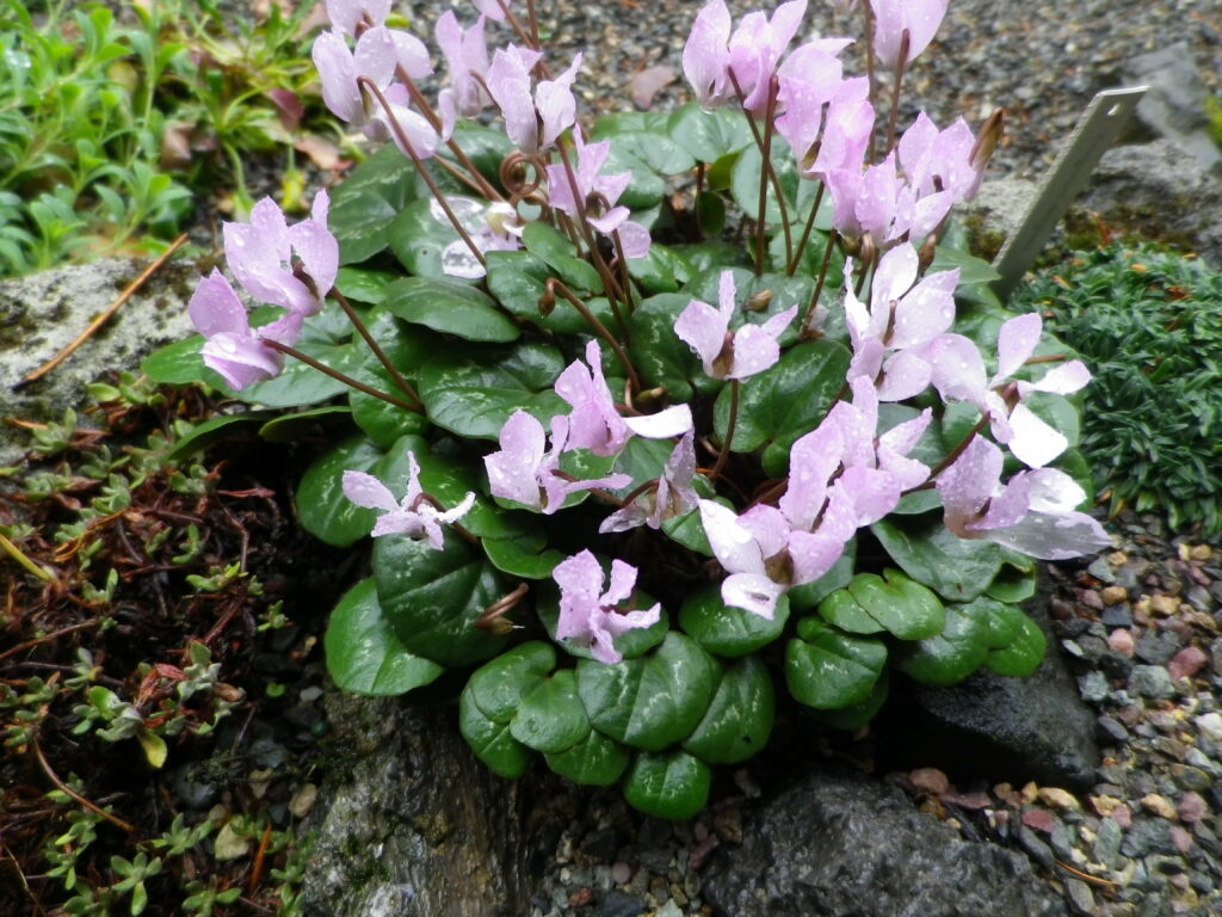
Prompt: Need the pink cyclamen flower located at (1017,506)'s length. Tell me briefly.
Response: Roughly 0.034 metres at its longest.

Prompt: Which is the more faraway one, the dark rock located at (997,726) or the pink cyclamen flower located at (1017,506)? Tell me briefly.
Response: The dark rock sits farther back.

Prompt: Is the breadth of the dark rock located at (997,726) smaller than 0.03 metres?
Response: No

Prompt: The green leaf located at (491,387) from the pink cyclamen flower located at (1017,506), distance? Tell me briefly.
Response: They're about 0.120 metres apart.

